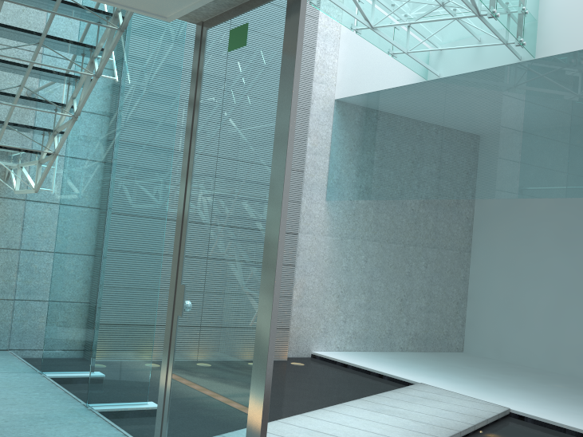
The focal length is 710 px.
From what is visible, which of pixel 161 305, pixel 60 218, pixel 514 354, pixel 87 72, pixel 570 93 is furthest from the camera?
pixel 514 354

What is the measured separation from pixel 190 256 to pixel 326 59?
469 cm

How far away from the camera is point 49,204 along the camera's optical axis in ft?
16.6

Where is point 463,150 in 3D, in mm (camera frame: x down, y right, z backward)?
(-571, 1436, -5984)

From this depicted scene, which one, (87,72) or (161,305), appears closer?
(161,305)

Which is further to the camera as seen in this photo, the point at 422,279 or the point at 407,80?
the point at 422,279

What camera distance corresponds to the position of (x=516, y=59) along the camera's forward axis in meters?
5.64

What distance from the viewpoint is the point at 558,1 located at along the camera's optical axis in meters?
5.38

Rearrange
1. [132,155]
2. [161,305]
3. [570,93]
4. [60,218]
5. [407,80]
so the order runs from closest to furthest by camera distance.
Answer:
[161,305], [132,155], [60,218], [570,93], [407,80]

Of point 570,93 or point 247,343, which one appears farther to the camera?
point 570,93

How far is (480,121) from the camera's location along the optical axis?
5869 millimetres

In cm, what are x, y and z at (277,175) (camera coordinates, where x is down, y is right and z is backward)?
(-16, -5, -265)

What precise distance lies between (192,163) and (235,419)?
3.86 feet

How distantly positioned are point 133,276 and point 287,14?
1663 millimetres

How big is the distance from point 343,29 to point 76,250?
166 inches

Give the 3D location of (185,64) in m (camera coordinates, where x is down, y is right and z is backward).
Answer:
(-0.76, -0.52, -3.43)

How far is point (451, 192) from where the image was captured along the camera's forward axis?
19.9ft

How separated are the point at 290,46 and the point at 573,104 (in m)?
3.25

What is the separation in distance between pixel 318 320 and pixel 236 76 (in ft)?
15.5

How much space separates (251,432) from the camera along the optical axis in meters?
2.63

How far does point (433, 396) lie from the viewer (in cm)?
552

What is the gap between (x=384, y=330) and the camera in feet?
26.0

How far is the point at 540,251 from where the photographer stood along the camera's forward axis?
26.1ft
